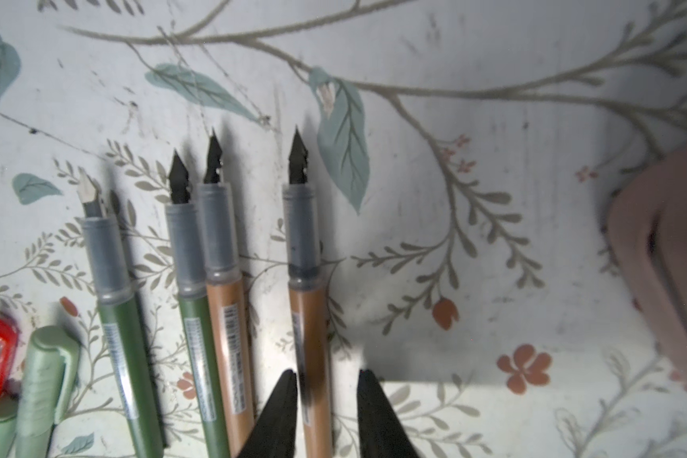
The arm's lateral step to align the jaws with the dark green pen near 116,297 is 8.1 centimetres left.
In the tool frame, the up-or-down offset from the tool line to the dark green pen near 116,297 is 2.3 centimetres up.
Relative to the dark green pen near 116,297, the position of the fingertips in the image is lower.
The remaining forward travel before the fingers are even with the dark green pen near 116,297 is 1.6 centimetres.
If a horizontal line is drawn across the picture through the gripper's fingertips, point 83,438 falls below it.
